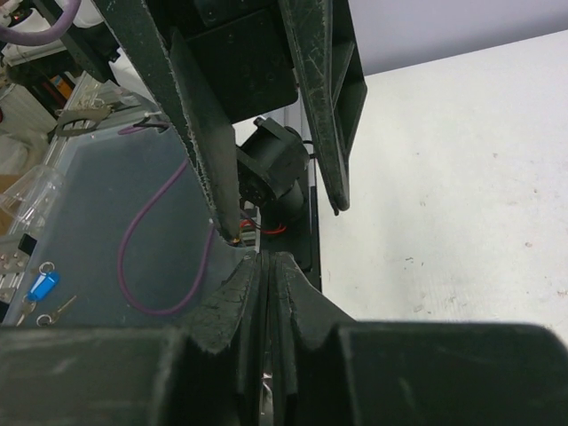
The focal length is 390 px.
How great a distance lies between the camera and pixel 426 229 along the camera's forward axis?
0.48 metres

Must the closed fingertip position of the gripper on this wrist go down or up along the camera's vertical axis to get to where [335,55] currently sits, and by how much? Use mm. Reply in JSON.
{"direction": "up", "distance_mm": 88}

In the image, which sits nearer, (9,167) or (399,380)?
(399,380)

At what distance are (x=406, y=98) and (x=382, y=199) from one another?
20.2cm

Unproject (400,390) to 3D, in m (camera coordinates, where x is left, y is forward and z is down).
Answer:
(-0.009, 0.031, 0.014)

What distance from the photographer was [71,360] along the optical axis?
0.03m

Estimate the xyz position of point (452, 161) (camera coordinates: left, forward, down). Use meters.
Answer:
(-0.230, 0.529, -0.070)

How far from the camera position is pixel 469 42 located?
648 mm

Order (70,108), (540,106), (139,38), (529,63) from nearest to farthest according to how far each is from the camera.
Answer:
(139,38) → (540,106) → (529,63) → (70,108)

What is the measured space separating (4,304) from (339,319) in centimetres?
70.1

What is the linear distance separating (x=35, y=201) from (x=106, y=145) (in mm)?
172

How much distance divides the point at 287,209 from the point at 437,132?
9.98 inches

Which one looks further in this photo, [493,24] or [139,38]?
[493,24]

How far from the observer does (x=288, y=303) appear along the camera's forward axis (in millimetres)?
94

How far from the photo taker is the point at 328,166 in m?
0.14

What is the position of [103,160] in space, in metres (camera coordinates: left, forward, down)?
(0.360, 0.758, -0.105)

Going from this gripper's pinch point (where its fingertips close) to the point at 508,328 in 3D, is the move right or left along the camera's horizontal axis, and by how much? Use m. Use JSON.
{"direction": "right", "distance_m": 0.026}

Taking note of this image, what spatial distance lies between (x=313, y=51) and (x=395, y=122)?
0.50 m

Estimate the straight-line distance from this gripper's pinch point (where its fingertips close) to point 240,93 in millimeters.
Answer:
88

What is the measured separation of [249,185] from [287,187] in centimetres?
4.5

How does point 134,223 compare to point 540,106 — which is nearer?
point 540,106

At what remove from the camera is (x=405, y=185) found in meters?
0.53

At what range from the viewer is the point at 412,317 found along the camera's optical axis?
0.43 meters

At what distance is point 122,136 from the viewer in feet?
2.57

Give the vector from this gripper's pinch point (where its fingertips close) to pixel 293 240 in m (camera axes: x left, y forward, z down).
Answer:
(-0.019, 0.369, 0.019)

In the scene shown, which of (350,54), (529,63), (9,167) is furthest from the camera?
(9,167)

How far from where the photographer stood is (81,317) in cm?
55.4
